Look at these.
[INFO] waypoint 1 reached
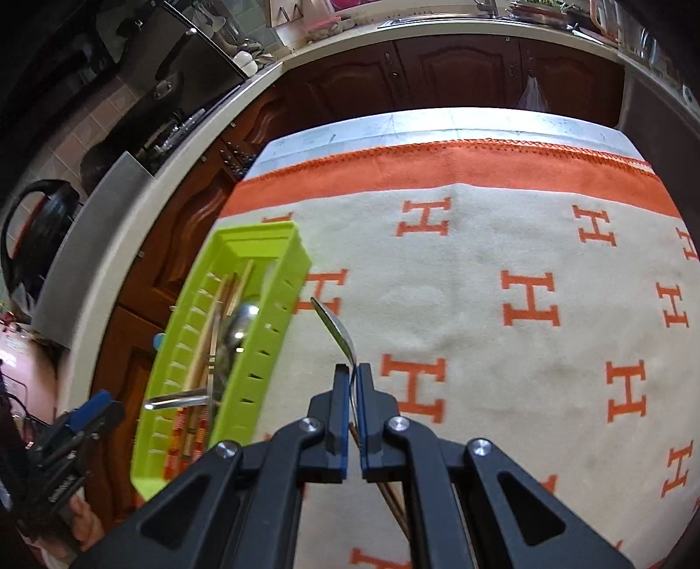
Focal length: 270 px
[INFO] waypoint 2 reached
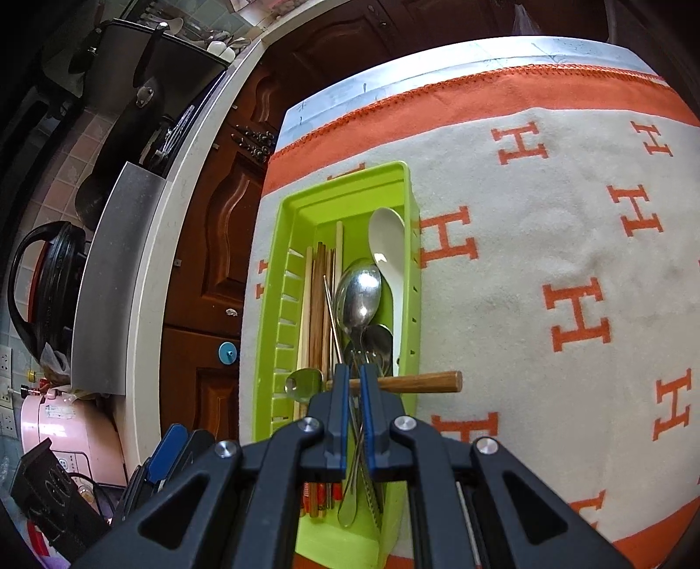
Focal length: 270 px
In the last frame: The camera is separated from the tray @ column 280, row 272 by 217 mm.
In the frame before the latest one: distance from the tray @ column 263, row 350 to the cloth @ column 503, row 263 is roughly 201 mm
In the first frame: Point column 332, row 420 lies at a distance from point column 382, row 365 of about 107 mm.
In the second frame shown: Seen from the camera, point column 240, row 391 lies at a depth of 263 mm.
